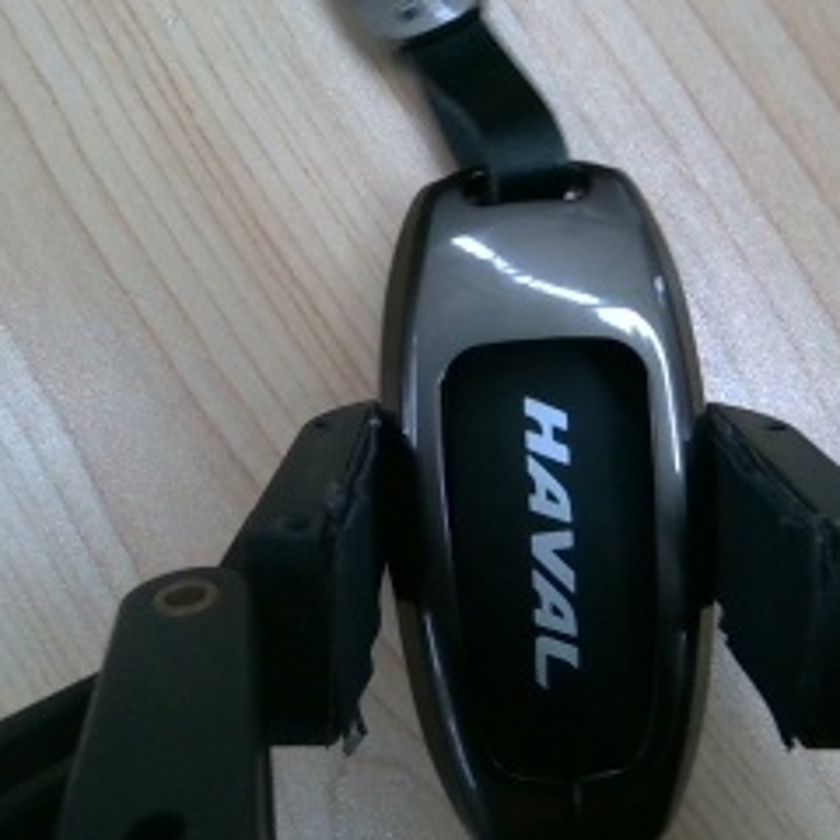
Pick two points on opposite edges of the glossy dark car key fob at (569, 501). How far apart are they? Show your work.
Physical size ≈ 2.9 cm
Edge pixels: (418, 507), (684, 498)
Size in the image = √((684 − 418)² + (507 − 498)²) = 266 px
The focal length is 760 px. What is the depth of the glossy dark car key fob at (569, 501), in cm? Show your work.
Depth = focal length × physical size / size in the image = 760 × 2.9 / 266 = 8.3 cm
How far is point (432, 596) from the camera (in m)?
0.08
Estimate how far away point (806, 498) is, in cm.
7.1
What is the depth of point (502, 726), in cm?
8.3
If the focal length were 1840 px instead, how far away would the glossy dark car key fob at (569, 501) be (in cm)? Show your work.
Depth = focal length × physical size / size in the image = 1840 × 2.9 / 266 = 20.1 cm
